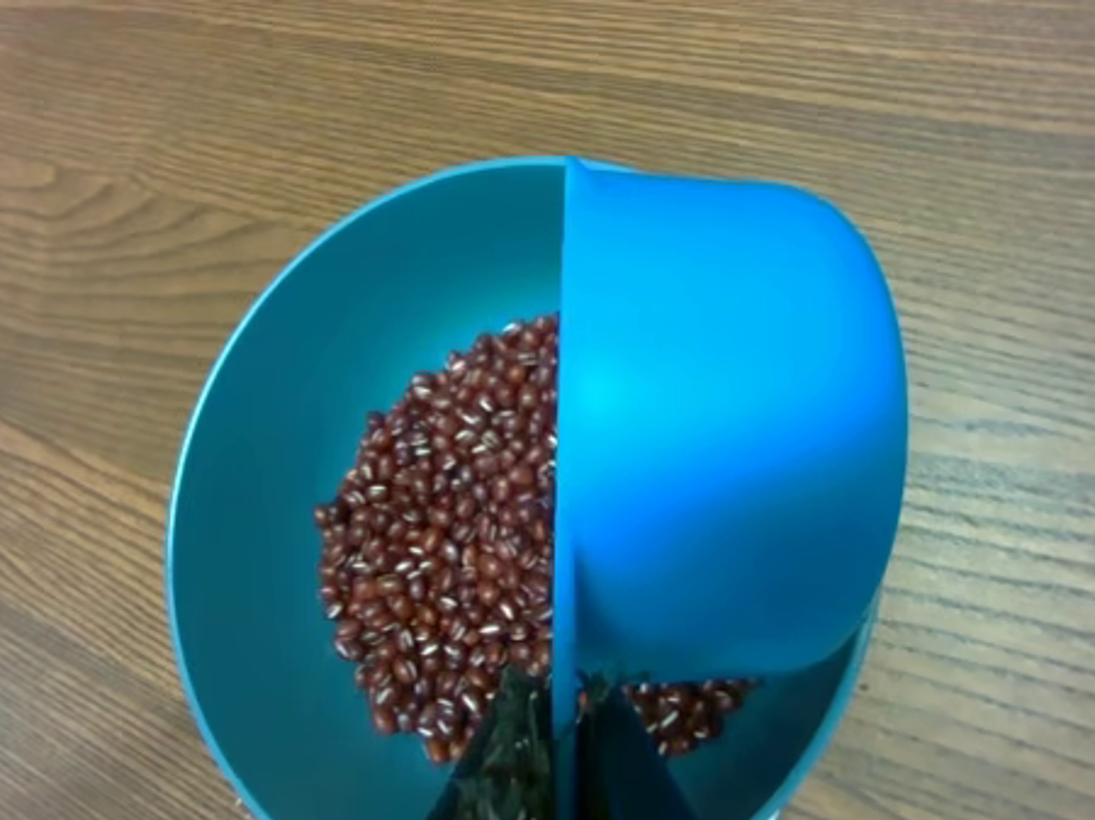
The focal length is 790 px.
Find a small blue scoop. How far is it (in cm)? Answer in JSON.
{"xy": [731, 412], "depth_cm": 9.6}
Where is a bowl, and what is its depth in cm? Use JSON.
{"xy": [434, 266], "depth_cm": 21.6}
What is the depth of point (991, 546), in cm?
23.4
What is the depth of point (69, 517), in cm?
33.7
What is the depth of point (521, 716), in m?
0.079
